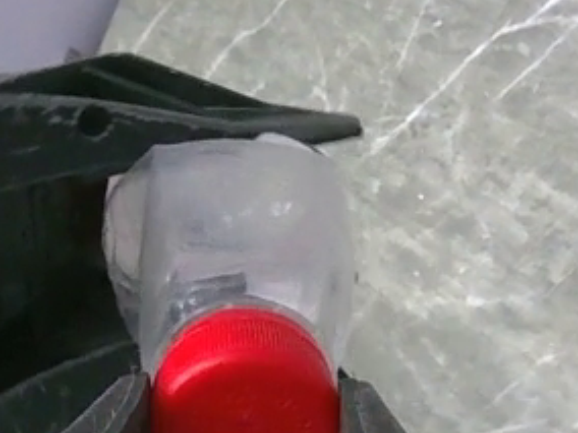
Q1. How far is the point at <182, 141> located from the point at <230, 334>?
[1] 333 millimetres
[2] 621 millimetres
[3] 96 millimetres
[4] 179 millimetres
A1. 3

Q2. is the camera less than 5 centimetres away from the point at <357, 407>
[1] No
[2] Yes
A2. 1

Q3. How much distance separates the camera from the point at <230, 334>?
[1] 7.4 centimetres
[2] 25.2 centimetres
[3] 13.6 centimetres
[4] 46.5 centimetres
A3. 3

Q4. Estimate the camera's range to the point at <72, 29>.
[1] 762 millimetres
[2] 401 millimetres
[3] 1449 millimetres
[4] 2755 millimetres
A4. 1

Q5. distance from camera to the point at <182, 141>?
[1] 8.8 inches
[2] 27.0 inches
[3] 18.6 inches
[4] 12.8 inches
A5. 1

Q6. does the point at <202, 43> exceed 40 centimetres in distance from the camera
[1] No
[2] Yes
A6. 2

